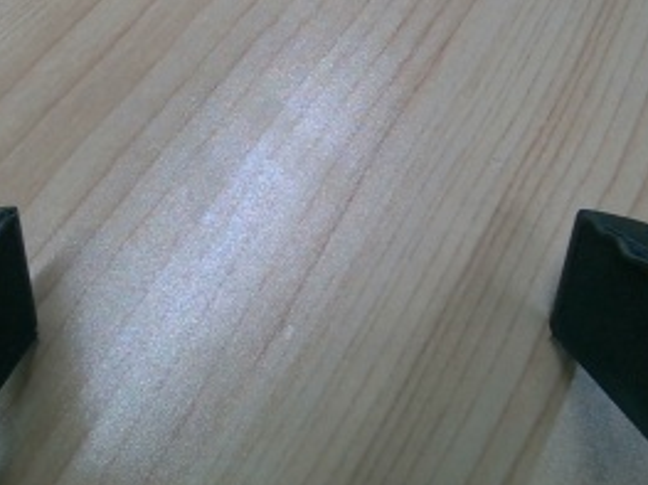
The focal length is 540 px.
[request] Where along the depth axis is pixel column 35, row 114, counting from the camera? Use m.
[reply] roughly 0.107 m
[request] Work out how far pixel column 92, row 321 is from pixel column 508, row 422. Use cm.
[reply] roughly 7.5 cm
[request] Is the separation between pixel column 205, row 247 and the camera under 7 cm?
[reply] no
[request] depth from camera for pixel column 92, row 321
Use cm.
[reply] roughly 9.3 cm
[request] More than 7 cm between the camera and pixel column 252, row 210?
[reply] yes
